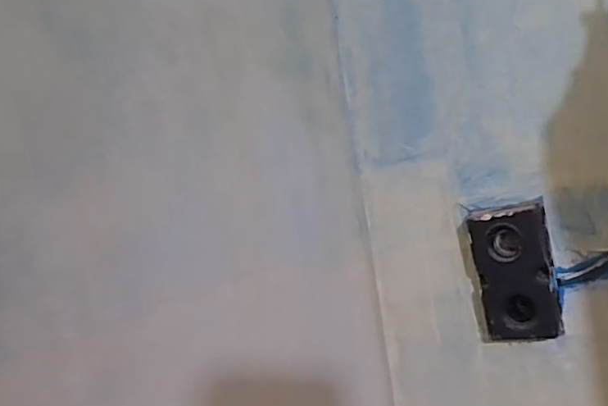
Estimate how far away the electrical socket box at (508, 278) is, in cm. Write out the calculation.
Opposite edges: (503, 205), (526, 339)
True size ≈ 14.4 cm
Apparent size = √((526 − 503)² + (339 − 205)²) = 136 px
Focal length ≈ 550 px
Distance from the camera = focal length × true size ÷ apparent size = 550 × 14.4 ÷ 136 = 58.2 cm
